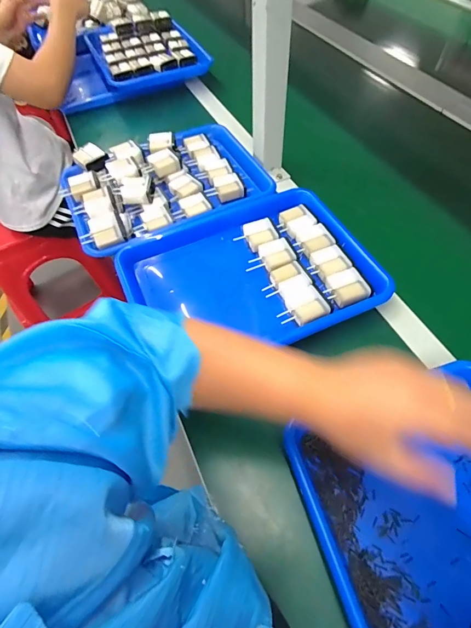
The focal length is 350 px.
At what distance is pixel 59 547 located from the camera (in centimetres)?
15.7

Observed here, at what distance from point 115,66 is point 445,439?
97.5 centimetres

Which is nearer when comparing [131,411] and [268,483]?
[131,411]

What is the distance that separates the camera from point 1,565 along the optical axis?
0.465 ft

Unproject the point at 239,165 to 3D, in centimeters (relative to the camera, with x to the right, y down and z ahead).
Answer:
(0.7, -27.9, 65.3)

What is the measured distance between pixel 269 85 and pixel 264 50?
46 mm

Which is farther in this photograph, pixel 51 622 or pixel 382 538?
pixel 382 538

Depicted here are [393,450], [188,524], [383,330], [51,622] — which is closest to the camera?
[51,622]

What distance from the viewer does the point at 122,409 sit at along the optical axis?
0.800 ft

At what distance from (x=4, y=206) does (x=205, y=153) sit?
57.9 centimetres

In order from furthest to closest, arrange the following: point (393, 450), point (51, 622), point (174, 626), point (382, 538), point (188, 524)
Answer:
point (188, 524) → point (382, 538) → point (393, 450) → point (174, 626) → point (51, 622)

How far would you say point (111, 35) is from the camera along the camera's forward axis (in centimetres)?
90.9

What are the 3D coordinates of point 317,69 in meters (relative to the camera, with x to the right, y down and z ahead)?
(0.256, -0.761, 1.080)

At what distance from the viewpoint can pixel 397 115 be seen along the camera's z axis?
1120 millimetres

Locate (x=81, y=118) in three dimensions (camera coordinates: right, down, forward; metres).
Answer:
(-0.357, -0.453, 0.804)

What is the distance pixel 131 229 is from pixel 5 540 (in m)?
0.471

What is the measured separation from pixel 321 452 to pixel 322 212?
1.160 ft

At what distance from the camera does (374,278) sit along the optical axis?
46.7 cm

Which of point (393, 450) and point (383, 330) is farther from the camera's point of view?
point (383, 330)

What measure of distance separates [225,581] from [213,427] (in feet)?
1.125

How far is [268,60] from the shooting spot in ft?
1.630

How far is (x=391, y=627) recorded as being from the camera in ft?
0.977

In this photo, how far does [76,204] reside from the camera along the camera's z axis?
0.584 m
